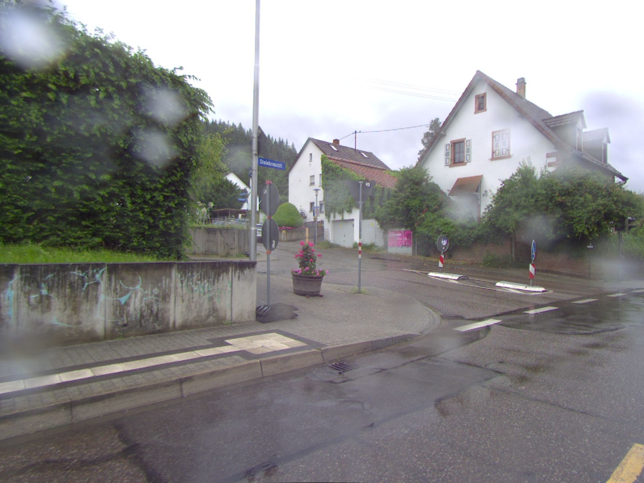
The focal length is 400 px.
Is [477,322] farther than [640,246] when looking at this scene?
No

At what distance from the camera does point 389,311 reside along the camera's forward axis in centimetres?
870

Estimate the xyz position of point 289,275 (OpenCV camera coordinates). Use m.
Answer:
(-0.80, 0.81, 9.83)

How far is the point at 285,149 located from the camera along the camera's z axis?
7.77m

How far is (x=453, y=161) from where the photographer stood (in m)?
25.8

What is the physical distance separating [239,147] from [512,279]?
429 inches

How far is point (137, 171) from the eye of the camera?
777 cm

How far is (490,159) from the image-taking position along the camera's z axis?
24.0 meters

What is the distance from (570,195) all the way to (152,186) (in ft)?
59.3

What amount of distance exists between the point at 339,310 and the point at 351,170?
22.8 m

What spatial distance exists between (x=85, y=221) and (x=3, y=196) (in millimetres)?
1275

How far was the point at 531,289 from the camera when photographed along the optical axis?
13651 mm

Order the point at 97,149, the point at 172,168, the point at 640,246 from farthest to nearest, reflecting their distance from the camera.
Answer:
the point at 640,246
the point at 172,168
the point at 97,149

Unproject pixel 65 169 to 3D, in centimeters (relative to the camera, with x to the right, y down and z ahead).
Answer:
(-462, -124, 715)

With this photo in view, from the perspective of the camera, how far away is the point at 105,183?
7644mm

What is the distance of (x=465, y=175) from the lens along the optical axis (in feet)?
81.9

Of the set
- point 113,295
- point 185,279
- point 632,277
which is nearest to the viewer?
point 113,295

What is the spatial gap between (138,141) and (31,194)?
2.00 metres

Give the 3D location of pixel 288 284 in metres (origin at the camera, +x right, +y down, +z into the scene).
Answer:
(-0.87, 1.09, 10.35)

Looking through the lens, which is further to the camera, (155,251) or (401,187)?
(401,187)

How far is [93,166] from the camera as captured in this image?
7319mm

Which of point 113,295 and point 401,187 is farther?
point 401,187

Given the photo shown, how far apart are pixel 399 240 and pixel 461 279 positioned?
38.5 ft
